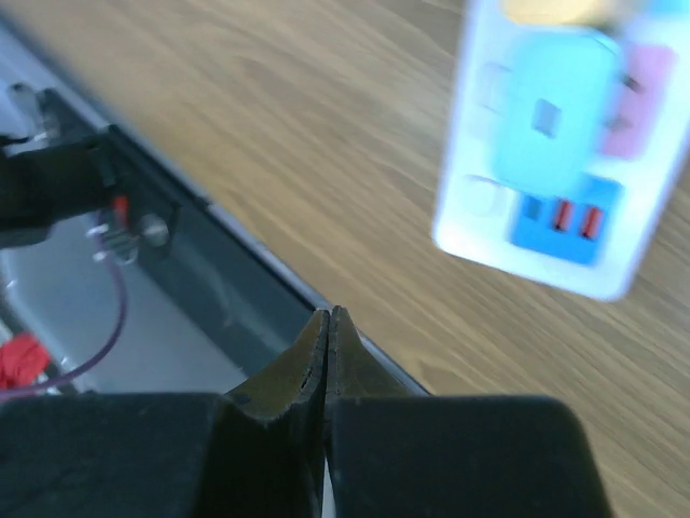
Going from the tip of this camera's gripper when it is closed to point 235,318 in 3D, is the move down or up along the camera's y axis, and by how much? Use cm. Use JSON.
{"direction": "down", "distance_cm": 3.0}

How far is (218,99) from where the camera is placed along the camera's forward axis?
28.1 centimetres

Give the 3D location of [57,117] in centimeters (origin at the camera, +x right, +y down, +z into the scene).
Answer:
(-28.8, -14.4, 41.9)

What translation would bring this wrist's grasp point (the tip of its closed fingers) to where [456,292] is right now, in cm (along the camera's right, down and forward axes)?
(6.5, -0.2, 8.3)

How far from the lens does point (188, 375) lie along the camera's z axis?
0.480 m

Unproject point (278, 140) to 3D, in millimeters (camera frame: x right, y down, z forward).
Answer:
(-42, -75, 264)

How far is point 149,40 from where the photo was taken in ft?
0.977

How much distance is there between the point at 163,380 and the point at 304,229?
0.360 m

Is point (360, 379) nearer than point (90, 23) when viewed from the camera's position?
Yes

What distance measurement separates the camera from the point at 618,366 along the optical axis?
0.196 meters

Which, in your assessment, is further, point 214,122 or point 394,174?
point 214,122

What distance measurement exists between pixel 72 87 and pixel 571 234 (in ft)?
1.418

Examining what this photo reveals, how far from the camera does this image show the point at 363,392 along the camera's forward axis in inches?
3.07

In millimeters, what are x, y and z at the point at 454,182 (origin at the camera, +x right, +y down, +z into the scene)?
(44, -33, 175)

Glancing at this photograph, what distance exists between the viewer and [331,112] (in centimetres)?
23.3

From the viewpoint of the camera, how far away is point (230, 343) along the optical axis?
39.4cm

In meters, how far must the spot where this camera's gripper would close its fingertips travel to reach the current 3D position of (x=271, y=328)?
0.205

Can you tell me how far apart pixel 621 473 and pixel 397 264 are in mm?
158

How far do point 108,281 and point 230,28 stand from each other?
0.375 metres

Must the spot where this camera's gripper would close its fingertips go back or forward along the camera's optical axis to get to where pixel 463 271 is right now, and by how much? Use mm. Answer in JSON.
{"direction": "forward", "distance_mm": 76}

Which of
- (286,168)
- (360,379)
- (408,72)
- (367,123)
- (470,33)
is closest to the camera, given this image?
(360,379)

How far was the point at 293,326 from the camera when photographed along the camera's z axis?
0.325 meters

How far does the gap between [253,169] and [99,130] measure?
197mm

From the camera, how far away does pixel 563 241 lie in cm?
15.9

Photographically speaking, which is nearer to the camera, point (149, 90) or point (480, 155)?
point (480, 155)

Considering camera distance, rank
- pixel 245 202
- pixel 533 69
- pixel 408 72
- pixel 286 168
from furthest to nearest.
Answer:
1. pixel 245 202
2. pixel 286 168
3. pixel 408 72
4. pixel 533 69

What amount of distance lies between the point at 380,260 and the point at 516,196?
0.106 m
